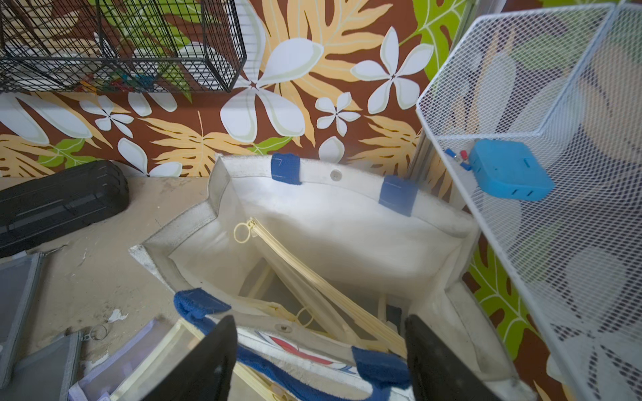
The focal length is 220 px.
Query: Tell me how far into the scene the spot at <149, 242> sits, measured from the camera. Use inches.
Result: About 8.1 inches.
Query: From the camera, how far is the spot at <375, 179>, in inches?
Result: About 10.4 inches.
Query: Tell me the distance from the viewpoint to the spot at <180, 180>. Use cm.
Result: The camera is 59.1 centimeters from the spot at <180, 180>.
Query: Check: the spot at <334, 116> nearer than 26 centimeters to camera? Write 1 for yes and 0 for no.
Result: 0
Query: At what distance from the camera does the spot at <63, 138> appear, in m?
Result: Around 0.537 meters.
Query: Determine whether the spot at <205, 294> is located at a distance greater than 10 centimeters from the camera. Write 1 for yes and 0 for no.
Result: 1
